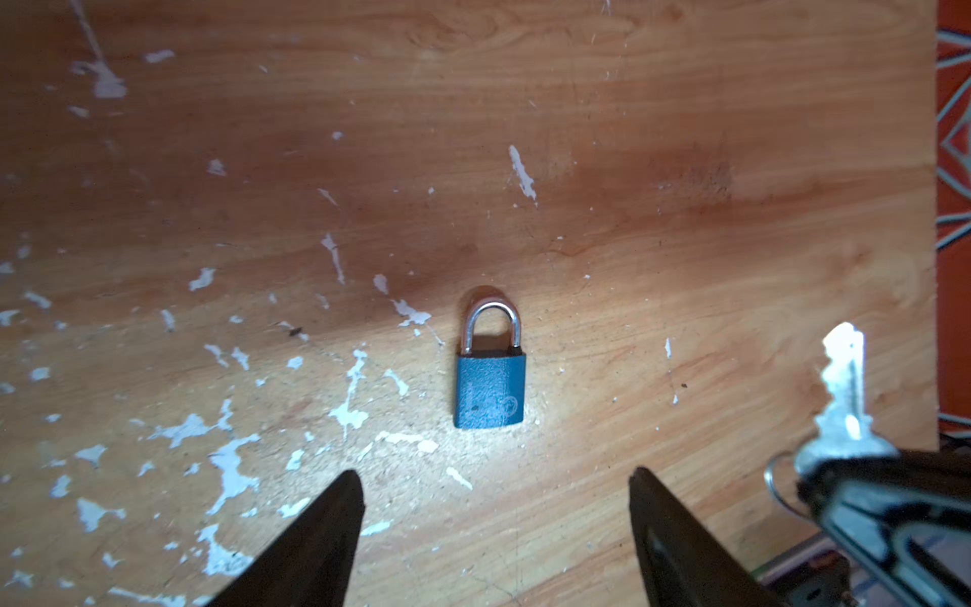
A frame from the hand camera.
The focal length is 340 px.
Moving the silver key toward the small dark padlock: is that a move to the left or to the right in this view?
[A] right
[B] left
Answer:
B
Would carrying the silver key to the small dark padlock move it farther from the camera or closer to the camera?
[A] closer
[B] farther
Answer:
A
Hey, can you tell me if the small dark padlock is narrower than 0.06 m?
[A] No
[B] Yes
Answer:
B
